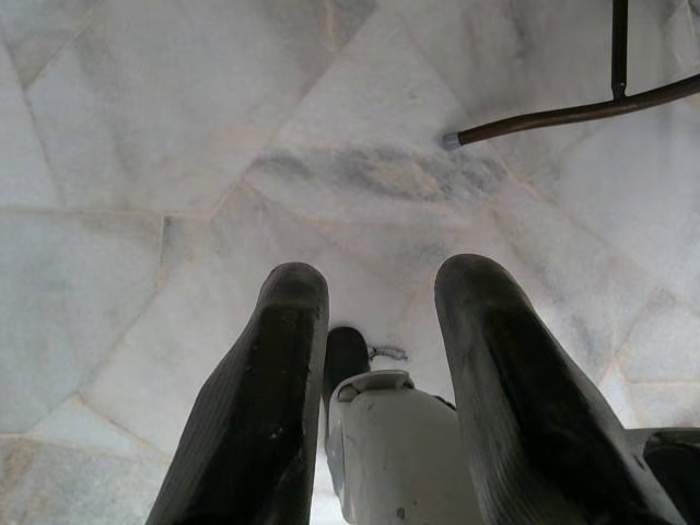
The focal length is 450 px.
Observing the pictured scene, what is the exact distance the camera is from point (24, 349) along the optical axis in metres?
0.602

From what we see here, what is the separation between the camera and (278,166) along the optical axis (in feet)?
2.120

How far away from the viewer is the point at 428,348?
641mm

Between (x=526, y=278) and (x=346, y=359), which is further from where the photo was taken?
(x=526, y=278)

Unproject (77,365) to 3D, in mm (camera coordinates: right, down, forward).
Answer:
(-380, 147, 605)

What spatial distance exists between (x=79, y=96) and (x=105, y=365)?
0.384 meters

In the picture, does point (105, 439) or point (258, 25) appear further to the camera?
point (258, 25)

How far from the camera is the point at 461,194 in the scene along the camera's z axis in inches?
26.28

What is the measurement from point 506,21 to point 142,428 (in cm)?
82.0

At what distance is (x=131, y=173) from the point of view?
63.0cm

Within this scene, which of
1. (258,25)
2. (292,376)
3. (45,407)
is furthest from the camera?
(258,25)

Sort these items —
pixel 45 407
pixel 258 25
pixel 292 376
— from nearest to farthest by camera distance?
pixel 292 376
pixel 45 407
pixel 258 25

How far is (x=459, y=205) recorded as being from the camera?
66.6 cm

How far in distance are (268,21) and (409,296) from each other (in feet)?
1.517

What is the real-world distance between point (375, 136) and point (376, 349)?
314 mm

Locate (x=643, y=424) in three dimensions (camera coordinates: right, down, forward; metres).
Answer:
(0.440, 0.252, 0.667)

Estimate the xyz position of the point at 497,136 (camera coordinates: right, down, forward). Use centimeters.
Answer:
(20.2, -17.3, 62.2)

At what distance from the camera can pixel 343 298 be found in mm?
637

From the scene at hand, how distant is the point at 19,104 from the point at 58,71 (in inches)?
2.80

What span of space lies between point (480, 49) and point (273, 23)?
32.2cm

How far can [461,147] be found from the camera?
26.59 inches

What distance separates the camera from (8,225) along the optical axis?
0.612 metres

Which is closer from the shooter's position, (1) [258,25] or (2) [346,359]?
(2) [346,359]
